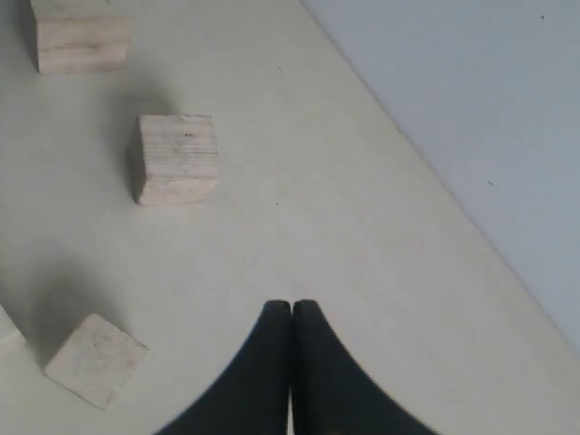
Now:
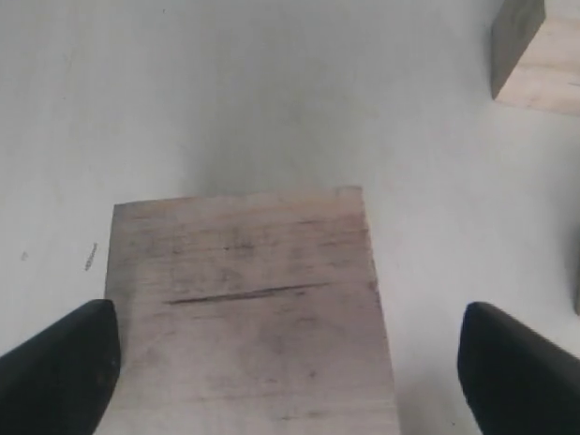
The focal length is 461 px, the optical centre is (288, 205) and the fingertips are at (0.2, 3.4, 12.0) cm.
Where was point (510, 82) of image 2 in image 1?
[41, 61]
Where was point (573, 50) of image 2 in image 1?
[71, 34]
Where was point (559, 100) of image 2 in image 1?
[86, 65]
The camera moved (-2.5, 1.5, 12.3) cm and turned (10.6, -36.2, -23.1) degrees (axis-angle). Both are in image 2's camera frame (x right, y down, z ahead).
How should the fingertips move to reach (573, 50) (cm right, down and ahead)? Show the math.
In image 1: (71, 34)
Lens distortion: small
Without the rotation = (71, 34) rotated by (-10.6, 36.2, 23.1) degrees = (434, 124)
Parallax in x = 434 − 573 = -139 px
Pixels from centre = 434 − 288 = 146 px
Depth = (focal length × move right − pixels from centre × move ahead) ÷ parallax = (461 × (-2.5) − 146 × 12.3) ÷ (-139) = (-1152.5 − 1795.8) ÷ (-139) = -2948.3 ÷ (-139) = 21.2 cm
Right of the camera = (x − centre x) × depth ÷ focal length = (573 − 288) × 21.2 ÷ 461 = 13.1 cm
Down from the camera = (y − centre y) × depth ÷ focal length = (50 − 205) × 21.2 ÷ 461 = -7.1 cm
From the fingertips = (right, down, depth) − fingertips = (13.1, -7.1, 21.2) − (0.2, 3.4, 12.0) = (12.9, -10.5, 9.2) cm
Would closing now pinch that exact spot? no
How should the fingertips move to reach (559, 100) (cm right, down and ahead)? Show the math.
In image 1: (86, 65)
Lens distortion: small
Without the rotation = (86, 65) rotated by (-10.6, 36.2, 23.1) degrees = (435, 153)
Parallax in x = 435 − 559 = -124 px
Pixels from centre = 435 − 288 = 147 px
Depth = (focal length × move right − pixels from centre × move ahead) ÷ parallax = (461 × (-2.5) − 147 × 12.3) ÷ (-124) = (-1152.5 − 1808.1) ÷ (-124) = -2960.6 ÷ (-124) = 23.9 cm
Right of the camera ≈ 13.9 cm
Down from the camera ≈ -5.4 cm
From the fingertips = (right, down, depth) − fingertips = (13.9, -5.4, 23.9) − (0.2, 3.4, 12.0) = (13.7, -8.8, 11.9) cm
Would closing now pinch that exact spot? no
